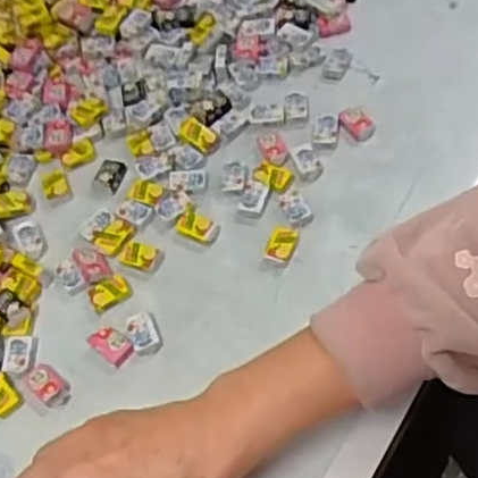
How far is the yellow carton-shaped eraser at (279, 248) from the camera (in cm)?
50.1
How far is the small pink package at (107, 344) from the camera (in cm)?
47.6
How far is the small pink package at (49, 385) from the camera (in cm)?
46.4
